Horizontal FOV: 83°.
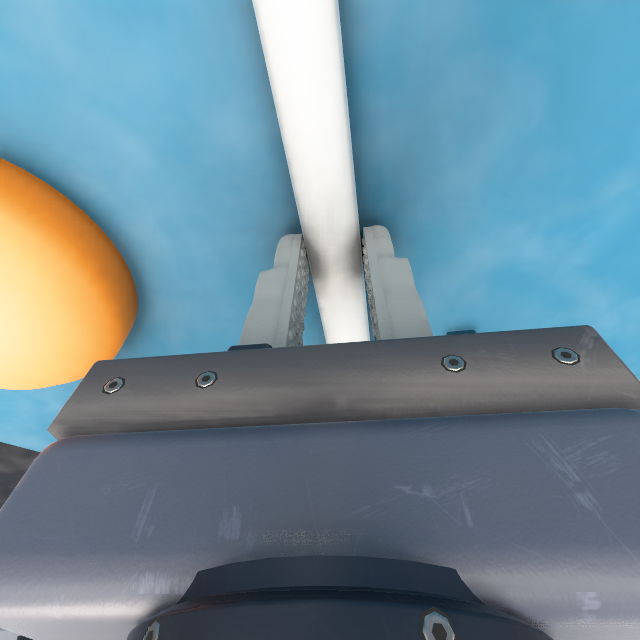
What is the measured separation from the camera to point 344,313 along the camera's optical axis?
169mm

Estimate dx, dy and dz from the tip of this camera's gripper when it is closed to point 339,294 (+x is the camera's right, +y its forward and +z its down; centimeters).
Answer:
(0.2, 0.0, 2.0)

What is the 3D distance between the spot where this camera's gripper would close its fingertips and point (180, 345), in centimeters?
11.2

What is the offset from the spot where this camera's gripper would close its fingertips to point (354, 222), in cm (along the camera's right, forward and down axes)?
(0.7, -1.9, -0.7)

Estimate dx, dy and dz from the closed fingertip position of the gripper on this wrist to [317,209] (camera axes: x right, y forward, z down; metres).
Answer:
(-0.007, -0.028, -0.010)

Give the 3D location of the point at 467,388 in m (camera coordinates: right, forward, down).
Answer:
(0.027, 0.066, 0.012)

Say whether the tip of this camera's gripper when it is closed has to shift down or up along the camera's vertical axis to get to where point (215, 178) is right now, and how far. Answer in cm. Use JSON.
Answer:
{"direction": "up", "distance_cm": 2.5}

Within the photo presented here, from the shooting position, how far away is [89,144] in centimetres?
13.5

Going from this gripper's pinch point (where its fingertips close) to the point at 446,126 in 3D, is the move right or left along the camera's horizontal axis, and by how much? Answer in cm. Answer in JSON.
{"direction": "right", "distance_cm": 3.9}

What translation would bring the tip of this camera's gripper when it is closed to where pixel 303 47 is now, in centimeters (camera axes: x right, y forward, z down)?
(-1.1, -6.1, -4.5)

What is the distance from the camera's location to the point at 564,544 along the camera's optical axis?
0.045 meters

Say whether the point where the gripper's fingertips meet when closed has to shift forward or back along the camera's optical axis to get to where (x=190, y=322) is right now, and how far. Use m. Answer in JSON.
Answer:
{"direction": "forward", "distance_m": 0.037}

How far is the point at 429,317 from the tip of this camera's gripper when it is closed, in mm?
69

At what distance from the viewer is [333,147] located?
0.119 m

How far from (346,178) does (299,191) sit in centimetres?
1.8

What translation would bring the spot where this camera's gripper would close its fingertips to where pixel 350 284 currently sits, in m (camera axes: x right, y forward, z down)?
(0.007, -0.002, 0.015)

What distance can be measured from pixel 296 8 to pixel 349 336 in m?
0.126

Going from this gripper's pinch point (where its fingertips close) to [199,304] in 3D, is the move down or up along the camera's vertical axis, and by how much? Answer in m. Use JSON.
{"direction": "down", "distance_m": 0.023}

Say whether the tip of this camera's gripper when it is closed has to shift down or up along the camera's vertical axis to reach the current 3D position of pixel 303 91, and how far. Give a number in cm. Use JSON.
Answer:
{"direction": "up", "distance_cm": 3.7}
